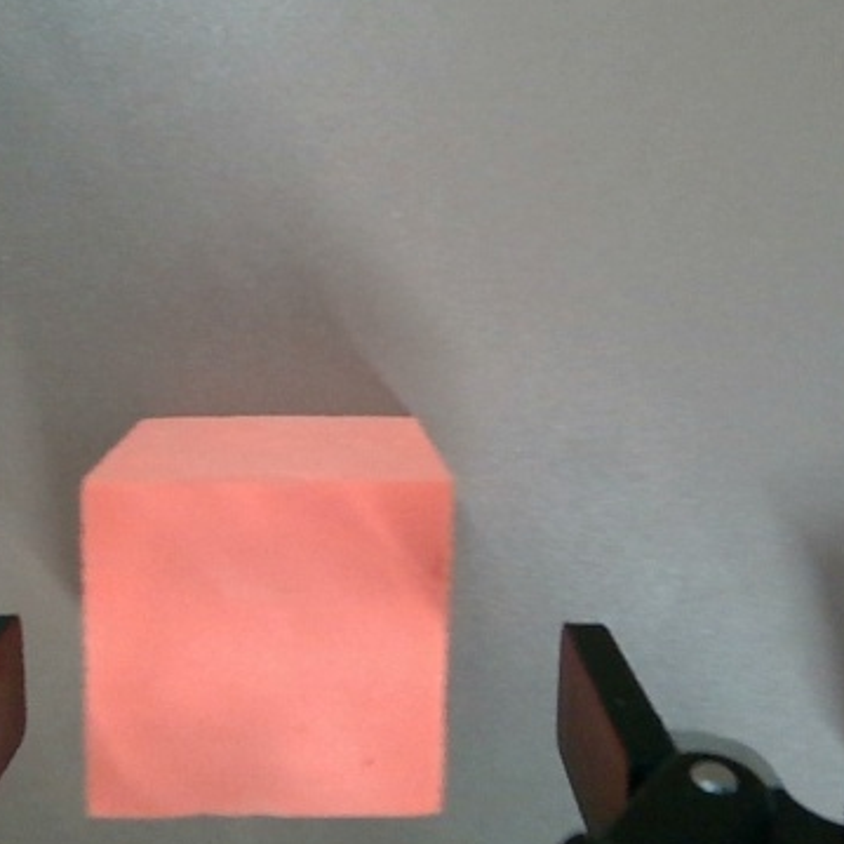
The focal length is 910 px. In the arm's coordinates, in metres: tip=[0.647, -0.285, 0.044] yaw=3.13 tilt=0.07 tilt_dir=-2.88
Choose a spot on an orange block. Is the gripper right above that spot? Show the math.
Orange block: at (269, 614)
Spot straight below the gripper: (293, 667)
Error right in the image ≈ -0.004 m
Error up in the image ≈ 0.015 m
Image right, in the arm's axes = (cos(yaw), sin(yaw)) = (cos(3.13), sin(3.13)) = (-1.000, 0.012)
Image up, in the arm's axes = (-sin(yaw), cos(yaw)) = (-0.012, -1.000)
Move = error right × image right + error up × image up = -0.004 × (-1.000, 0.012) + 0.015 × (-0.012, -1.000) = (0.004, -0.015) m
Target = tip + move = (0.647, -0.285) + (0.004, -0.015) = (0.651, -0.300) m
Distance to move = √(0.004² + (-0.015)²) = 0.016 m
Lined up (within 0.02 m)? 0.016 < 0.02, so yes
